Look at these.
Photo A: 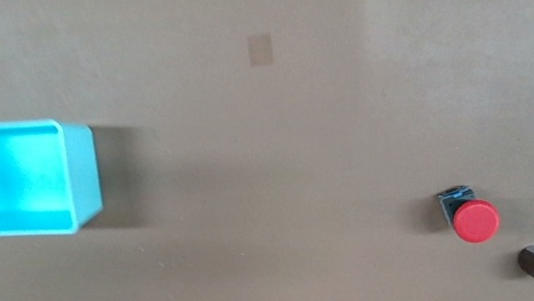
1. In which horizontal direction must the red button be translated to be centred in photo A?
Left
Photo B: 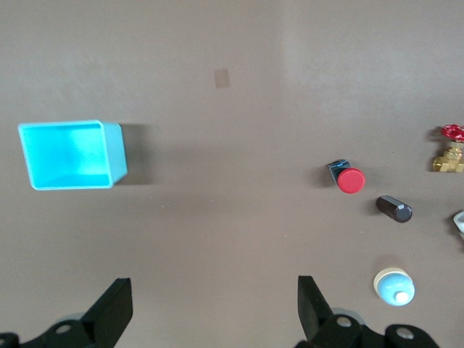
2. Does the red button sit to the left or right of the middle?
Right
